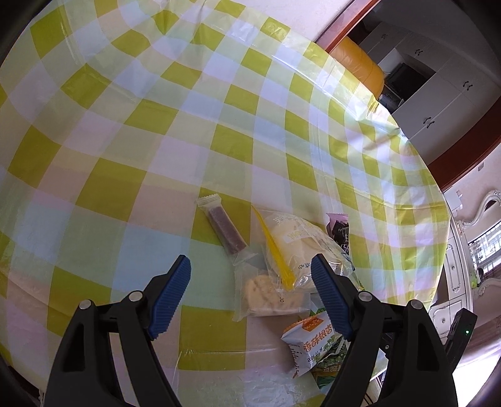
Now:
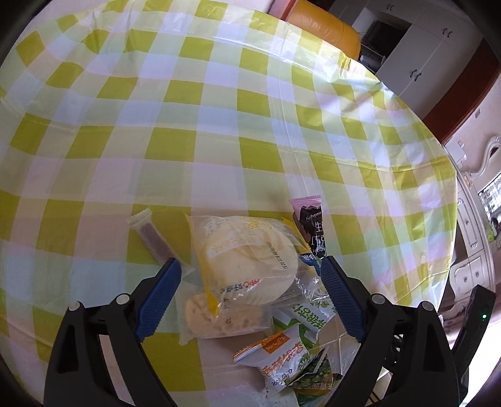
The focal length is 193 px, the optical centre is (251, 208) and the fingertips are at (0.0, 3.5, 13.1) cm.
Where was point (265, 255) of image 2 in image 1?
[321, 248]
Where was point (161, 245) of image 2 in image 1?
[230, 229]
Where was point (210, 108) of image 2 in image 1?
[263, 120]
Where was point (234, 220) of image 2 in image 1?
[297, 218]
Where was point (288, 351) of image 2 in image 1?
[322, 330]
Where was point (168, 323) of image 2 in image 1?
[223, 301]
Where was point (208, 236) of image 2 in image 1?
[281, 226]
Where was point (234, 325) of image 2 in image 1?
[284, 305]
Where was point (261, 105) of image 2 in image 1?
[303, 129]
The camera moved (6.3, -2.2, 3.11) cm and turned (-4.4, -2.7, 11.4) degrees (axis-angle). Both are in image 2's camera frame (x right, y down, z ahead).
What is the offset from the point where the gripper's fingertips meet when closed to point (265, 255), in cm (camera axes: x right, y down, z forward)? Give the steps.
Match in image 1: (321, 248)
Lens distortion: too large to triangulate
Estimated depth ≈ 11.9 cm
Right of the camera = (x − centre x) × depth ÷ focal length = (265 − 251) × 11.9 ÷ 193 = 0.9 cm
Down from the camera = (y − centre y) × depth ÷ focal length = (255 − 208) × 11.9 ÷ 193 = 2.9 cm
Offset = (right, down, depth) − fingertips = (0.9, 2.9, 11.9) − (0.0, 3.5, 13.1) = (0.9, -0.6, -1.2) cm
Would the fingertips close on that exact spot? yes
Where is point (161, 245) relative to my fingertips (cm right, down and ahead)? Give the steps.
Match in image 1: (230, 229)
Lens distortion: too large to triangulate
Estimated depth ≈ 13.9 cm
Right of the camera ≈ -7.1 cm
Down from the camera ≈ 3.0 cm
Offset = (right, down, depth) − fingertips = (-7.1, 3.0, 13.9) − (0.0, 3.5, 13.1) = (-7.1, -0.5, 0.8) cm
Would the fingertips close on that exact spot? no
